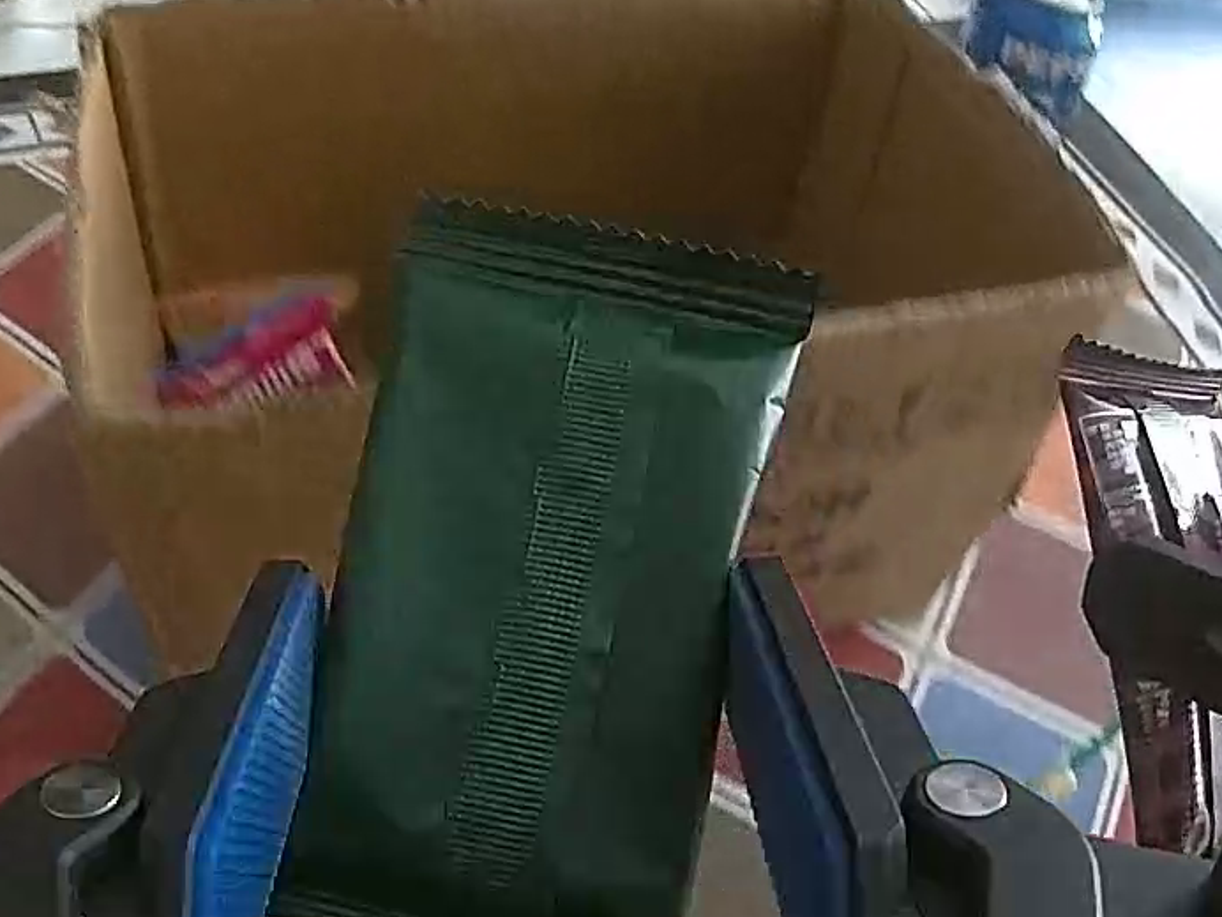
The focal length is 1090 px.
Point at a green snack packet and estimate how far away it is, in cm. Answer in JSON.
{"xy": [585, 389], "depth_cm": 12.6}
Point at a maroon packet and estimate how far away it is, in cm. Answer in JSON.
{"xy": [1154, 446], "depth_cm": 14.8}
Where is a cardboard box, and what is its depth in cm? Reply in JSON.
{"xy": [262, 135], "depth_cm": 30.3}
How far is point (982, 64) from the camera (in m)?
0.446
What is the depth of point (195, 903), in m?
0.070
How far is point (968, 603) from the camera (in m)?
0.327
